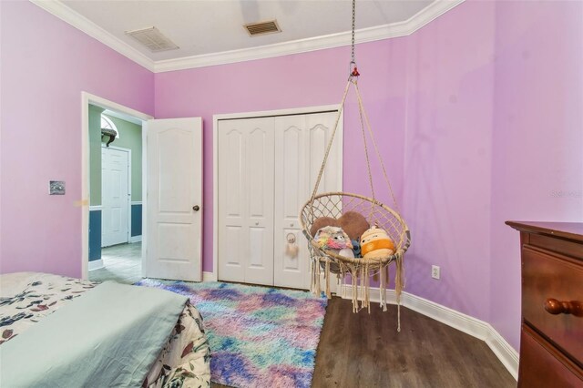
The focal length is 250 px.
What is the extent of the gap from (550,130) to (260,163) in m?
2.36

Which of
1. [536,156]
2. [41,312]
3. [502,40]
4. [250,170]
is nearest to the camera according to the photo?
[41,312]

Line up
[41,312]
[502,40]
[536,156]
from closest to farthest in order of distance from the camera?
[41,312], [536,156], [502,40]

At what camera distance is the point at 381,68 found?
2.52 metres

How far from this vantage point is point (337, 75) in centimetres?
265

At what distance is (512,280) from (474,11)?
1.98 metres

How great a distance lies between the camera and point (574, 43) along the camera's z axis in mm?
1188

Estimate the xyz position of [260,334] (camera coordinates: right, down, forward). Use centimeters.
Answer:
(-24, 107, 190)

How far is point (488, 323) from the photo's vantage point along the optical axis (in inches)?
72.3

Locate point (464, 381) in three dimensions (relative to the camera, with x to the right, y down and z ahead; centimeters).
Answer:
(101, 109, 145)

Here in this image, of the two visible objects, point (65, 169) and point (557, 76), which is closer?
point (557, 76)

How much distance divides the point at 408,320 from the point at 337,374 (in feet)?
3.17

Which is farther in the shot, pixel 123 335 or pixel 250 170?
pixel 250 170

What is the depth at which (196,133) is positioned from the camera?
9.89 ft

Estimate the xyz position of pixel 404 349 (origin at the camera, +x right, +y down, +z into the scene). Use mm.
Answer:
(787, 1087, 1747)

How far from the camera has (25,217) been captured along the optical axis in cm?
198

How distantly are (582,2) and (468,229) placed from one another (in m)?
1.43

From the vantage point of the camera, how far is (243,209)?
2.98m

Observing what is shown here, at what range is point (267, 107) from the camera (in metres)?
2.87

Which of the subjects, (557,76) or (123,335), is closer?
(123,335)

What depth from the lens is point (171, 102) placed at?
10.5 feet

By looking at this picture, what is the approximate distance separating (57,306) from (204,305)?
134 centimetres

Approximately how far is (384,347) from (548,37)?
209 centimetres
